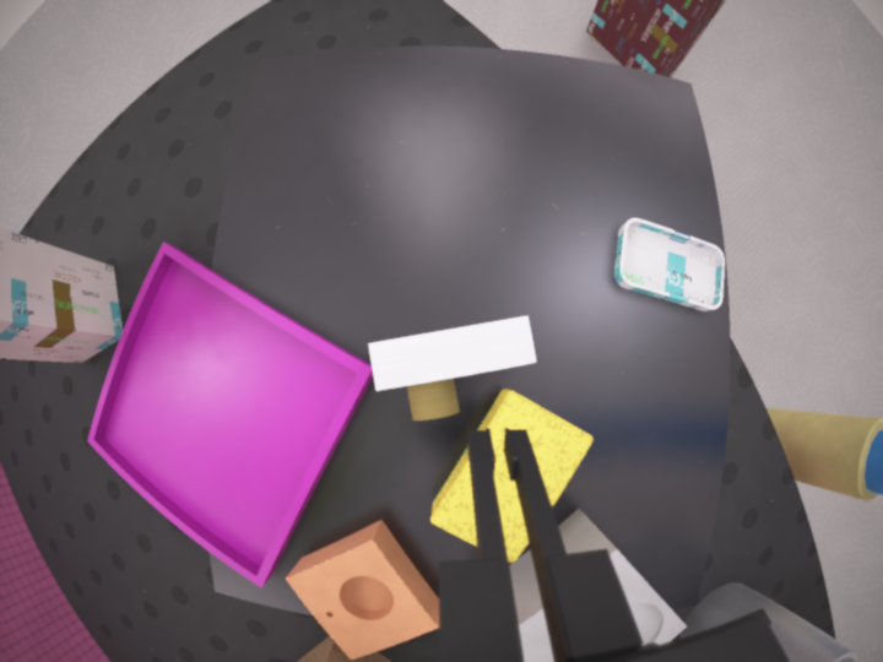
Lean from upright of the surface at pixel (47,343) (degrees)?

0 deg

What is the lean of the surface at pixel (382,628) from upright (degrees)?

90 deg

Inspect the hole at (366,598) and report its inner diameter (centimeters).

3.6cm

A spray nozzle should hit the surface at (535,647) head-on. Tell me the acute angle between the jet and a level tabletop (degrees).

90 deg

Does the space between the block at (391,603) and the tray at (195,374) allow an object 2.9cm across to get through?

No

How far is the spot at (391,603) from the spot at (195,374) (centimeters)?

21.9cm

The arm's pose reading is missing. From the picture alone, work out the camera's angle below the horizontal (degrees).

85 deg

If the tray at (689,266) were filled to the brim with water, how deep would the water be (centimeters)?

0.9cm

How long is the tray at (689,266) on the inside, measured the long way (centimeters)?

8.7cm

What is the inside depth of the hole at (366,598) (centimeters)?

1.2cm

